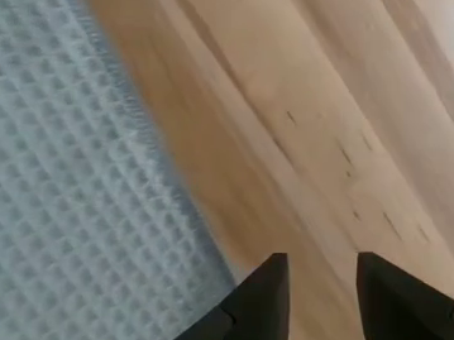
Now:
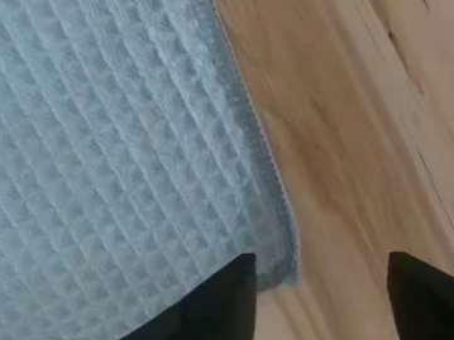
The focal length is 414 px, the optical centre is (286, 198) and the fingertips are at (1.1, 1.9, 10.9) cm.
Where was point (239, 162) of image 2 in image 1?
[186, 241]
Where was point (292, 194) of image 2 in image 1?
[229, 257]
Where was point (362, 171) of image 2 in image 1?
[273, 234]
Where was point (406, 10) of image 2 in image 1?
[283, 125]
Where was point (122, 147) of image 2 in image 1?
[91, 242]
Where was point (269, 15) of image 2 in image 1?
[196, 136]
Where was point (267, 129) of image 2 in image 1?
[204, 214]
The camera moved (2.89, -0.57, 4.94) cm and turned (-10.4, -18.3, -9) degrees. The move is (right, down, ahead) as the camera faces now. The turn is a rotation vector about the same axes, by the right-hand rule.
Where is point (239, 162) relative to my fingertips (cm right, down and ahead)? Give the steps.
Match in image 1: (186, 241)
Lens distortion: small
Without the rotation = (186, 241) rotated by (10.4, 18.3, 9) degrees = (321, 160)
Parallax in x = 321 - 239 = 82 px
Pixels from centre = 321 - 286 = 35 px
Depth = (focal length * move right - pixels from centre * move ahead) / parallax = (414 * 2.89 - 35 * 4.94) / 82 = (1196.46 - 172.9) / 82 = 1023.56 / 82 = 12.5 cm
Right of the camera = (x - centre x) * depth / focal length = (239 - 286) * 12.5 / 414 = -1.4 cm
Down from the camera = (y - centre y) * depth / focal length = (162 - 198) * 12.5 / 414 = -1.1 cm
From the fingertips = (right, down, depth) - fingertips = (-1.4, -1.1, 12.5) - (1.1, 1.9, 10.9) = (-2.5, -3.0, 1.6) cm
Would closing now pinch that exact spot? no
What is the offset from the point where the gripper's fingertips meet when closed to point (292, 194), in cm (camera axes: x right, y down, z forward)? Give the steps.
Match in image 1: (229, 257)
Lens distortion: small
Without the rotation = (229, 257) rotated by (10.4, 18.3, 9) degrees = (360, 182)
Parallax in x = 360 - 292 = 68 px
Pixels from centre = 360 - 286 = 74 px
Depth = (focal length * move right - pixels from centre * move ahead) / parallax = (414 * 2.89 - 74 * 4.94) / 68 = (1196.46 - 365.56) / 68 = 830.9 / 68 = 12.2 cm
Right of the camera = (x - centre x) * depth / focal length = (292 - 286) * 12.2 / 414 = 0.2 cm
Down from the camera = (y - centre y) * depth / focal length = (194 - 198) * 12.2 / 414 = -0.1 cm
From the fingertips = (right, down, depth) - fingertips = (0.2, -0.1, 12.2) - (1.1, 1.9, 10.9) = (-0.9, -2.0, 1.3) cm
Would closing now pinch that exact spot? no
